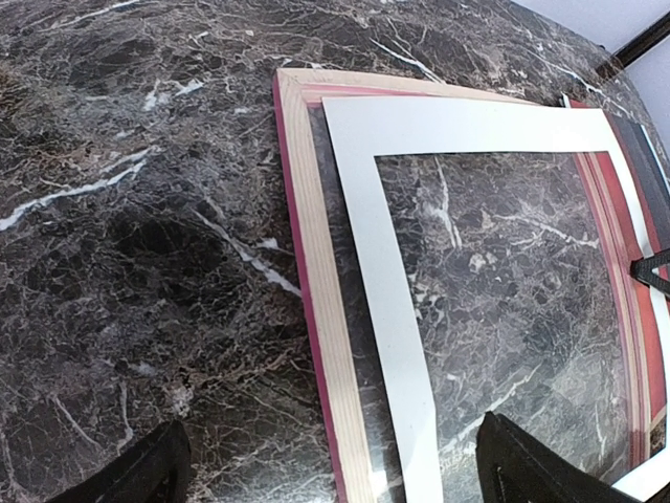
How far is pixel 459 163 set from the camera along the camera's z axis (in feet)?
0.852

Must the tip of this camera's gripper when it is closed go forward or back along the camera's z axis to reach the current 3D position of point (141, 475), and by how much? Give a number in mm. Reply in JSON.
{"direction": "back", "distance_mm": 27}

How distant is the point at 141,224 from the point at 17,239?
0.085 metres

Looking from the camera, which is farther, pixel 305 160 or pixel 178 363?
pixel 305 160

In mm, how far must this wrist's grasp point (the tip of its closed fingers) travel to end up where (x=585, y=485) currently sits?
67

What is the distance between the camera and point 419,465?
7.51 inches

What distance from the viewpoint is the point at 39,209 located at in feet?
0.552

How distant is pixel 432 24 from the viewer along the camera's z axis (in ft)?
1.006

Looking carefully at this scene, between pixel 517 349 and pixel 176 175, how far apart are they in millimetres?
259

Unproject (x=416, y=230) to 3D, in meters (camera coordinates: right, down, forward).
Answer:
(0.059, -0.015, 0.232)

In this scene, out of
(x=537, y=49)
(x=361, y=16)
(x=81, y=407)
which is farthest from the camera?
(x=537, y=49)

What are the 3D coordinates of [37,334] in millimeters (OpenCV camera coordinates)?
(-161, 46, 152)

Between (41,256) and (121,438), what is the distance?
0.369 feet

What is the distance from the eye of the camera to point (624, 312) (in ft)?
0.913

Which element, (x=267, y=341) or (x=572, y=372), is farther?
(x=572, y=372)

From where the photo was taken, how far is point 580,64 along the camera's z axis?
405 millimetres

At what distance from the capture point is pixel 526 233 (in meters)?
0.262

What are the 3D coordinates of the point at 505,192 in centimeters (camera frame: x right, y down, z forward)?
(14.7, -4.9, 26.7)

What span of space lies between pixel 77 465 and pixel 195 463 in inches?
2.73

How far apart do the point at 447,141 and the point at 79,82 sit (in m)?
0.280

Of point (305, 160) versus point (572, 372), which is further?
point (572, 372)

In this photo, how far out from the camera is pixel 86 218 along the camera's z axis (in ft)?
0.579

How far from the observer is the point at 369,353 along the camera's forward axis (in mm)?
201

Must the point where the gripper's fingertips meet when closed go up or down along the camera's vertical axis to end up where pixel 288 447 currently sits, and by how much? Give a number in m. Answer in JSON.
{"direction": "down", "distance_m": 0.052}

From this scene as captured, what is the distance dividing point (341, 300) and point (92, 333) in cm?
13.8

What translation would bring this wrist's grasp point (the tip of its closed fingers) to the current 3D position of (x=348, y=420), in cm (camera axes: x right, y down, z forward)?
(0.9, 3.5, 8.4)

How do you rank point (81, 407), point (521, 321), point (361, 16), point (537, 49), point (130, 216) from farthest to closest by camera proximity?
1. point (537, 49)
2. point (361, 16)
3. point (521, 321)
4. point (130, 216)
5. point (81, 407)
